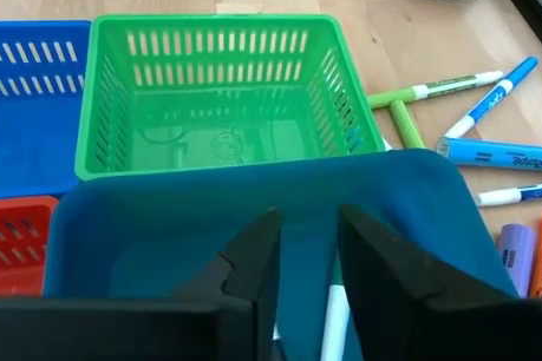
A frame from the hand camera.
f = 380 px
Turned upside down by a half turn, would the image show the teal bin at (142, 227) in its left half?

No.

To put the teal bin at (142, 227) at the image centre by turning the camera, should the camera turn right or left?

Left.

